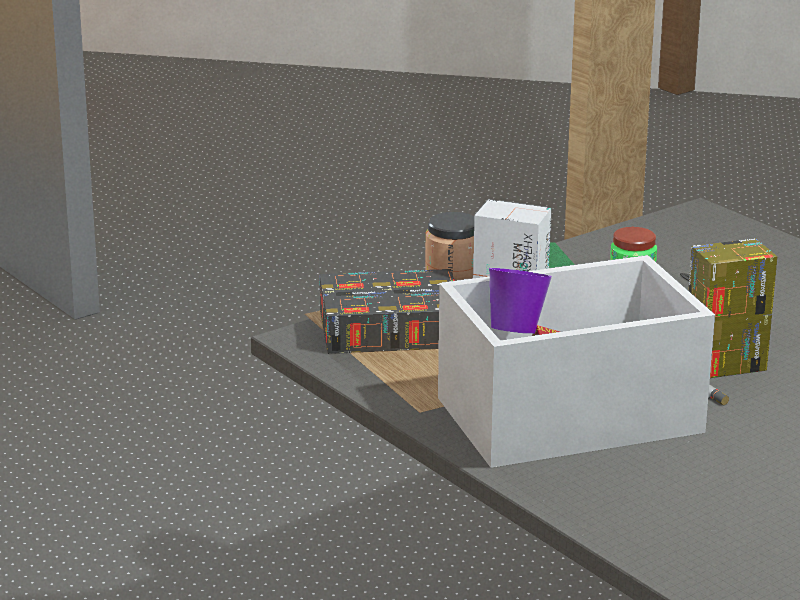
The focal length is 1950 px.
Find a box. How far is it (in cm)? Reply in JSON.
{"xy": [736, 302], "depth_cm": 265.6}
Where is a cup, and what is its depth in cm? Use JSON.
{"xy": [517, 299], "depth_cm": 251.4}
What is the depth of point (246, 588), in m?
3.504
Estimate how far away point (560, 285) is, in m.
2.613
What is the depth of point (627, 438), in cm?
251.6
